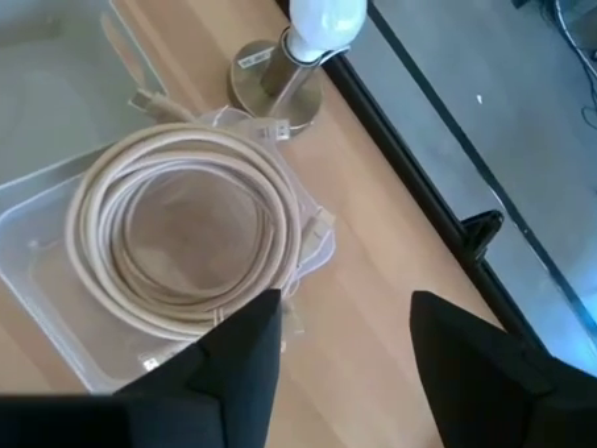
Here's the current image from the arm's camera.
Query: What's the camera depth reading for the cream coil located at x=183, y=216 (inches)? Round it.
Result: 14
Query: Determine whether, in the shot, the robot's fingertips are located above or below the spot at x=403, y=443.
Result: Above
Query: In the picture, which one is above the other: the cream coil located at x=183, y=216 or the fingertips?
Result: The cream coil located at x=183, y=216
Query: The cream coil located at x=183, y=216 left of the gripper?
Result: Yes
